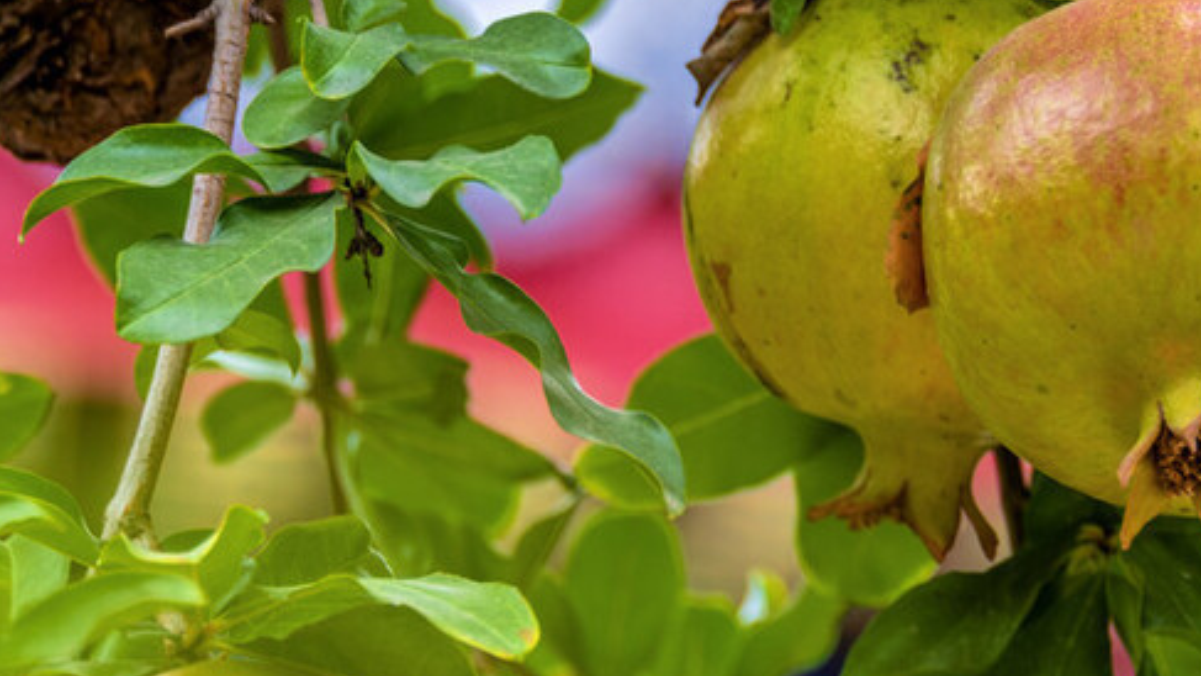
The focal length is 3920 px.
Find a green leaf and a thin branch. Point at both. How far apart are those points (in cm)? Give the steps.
Green leaf: at (541, 351), depth ≈ 59.5 cm
Thin branch: at (215, 122), depth ≈ 59.4 cm
Difference across the image ≈ 6.0 cm
Depth difference = 59.5 - 59.4 = 0.1 cm
Straight-line distance = √(difference across the image² + depth difference²) = √(6.0² + 0.1²) = 6.0 cm
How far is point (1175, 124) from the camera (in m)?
0.539
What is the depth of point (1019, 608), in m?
0.674
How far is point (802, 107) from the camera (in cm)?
62.1
